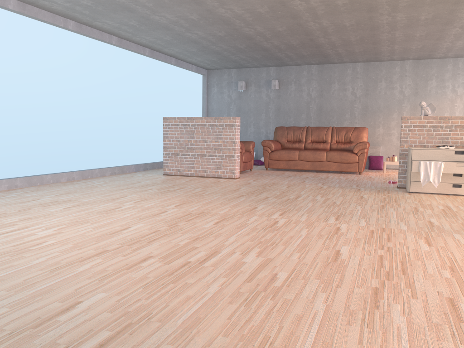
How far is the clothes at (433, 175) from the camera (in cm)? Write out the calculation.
Endpoints: (435, 161), (435, 188)
Real span ≈ 34.7 cm
Apparent span = 188 - 161 = 27 px
Focal length ≈ 400 px
Distance from the camera = focal length * real span / apparent span = 400 * 34.7 / 27 = 514.1 cm
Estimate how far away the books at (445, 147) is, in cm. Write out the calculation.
Endpoints: (436, 146), (455, 147)
Real span ≈ 24.9 cm
Apparent span = sqrt((455 - 436)^2 + (147 - 146)^2) = 19 px
Distance from the camera = focal length * real span / apparent span = 400 * 24.9 / 19 = 524.2 cm
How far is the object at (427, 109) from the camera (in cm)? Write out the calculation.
Endpoints: (419, 106), (435, 106)
Real span ≈ 23.2 cm
Apparent span = 435 - 419 = 16 px
Distance from the camera = focal length * real span / apparent span = 400 * 23.2 / 16 = 580.0 cm
